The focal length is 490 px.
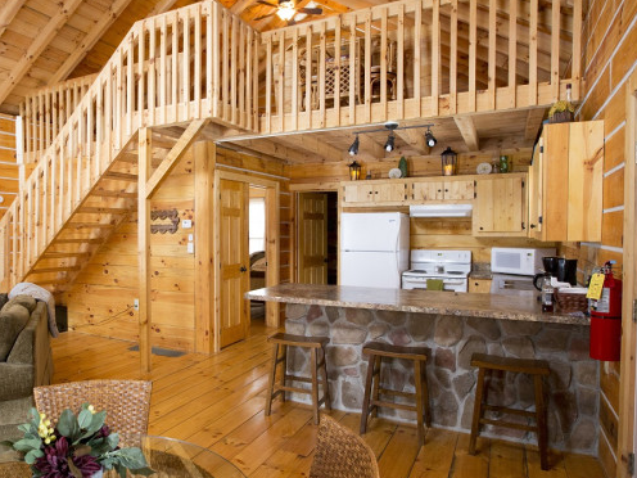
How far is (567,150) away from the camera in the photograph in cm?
309

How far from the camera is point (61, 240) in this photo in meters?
5.15

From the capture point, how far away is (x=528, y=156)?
6.44 metres

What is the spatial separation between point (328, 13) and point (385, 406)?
211 inches

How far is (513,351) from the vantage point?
3463mm

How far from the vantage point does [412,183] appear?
6.46m

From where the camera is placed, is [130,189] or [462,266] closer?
[130,189]

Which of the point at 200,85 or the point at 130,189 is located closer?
the point at 200,85

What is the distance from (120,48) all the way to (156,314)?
2950 mm

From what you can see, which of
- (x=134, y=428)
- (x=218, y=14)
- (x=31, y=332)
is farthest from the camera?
(x=218, y=14)

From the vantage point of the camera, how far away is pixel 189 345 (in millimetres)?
5398

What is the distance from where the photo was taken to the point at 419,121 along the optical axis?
4.49 m

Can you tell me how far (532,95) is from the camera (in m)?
3.94

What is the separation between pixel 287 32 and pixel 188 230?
7.68 feet

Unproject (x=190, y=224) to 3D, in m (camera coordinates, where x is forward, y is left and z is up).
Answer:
(5.41, 1.48, 0.17)

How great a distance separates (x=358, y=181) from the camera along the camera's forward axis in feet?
22.0

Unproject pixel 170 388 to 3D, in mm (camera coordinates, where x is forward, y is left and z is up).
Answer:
(4070, 1299, -1305)

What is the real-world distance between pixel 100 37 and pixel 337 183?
3687mm

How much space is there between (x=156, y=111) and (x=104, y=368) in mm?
2568

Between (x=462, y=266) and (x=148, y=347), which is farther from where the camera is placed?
(x=462, y=266)

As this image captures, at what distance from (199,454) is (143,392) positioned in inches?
15.0

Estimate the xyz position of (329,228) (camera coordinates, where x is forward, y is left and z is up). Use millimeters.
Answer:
(8930, -147, 193)

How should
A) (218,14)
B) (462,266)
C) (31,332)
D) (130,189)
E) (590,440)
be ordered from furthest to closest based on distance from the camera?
(462,266)
(130,189)
(218,14)
(590,440)
(31,332)
